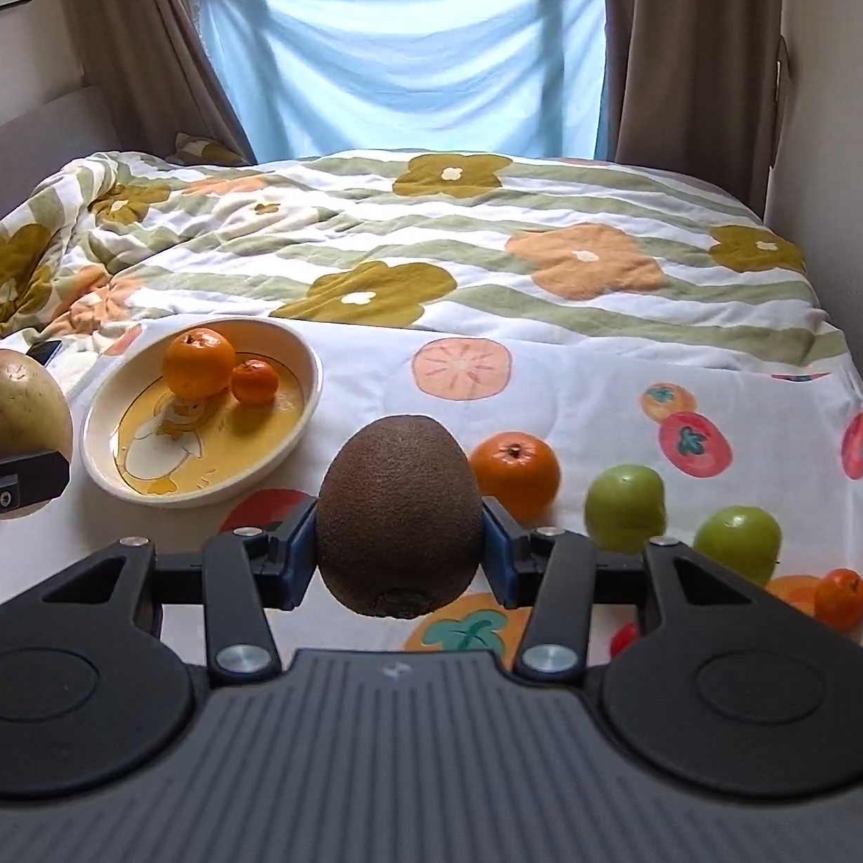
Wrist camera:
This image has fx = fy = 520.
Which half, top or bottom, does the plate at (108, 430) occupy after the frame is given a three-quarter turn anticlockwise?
top
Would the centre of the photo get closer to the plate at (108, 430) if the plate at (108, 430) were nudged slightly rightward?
yes
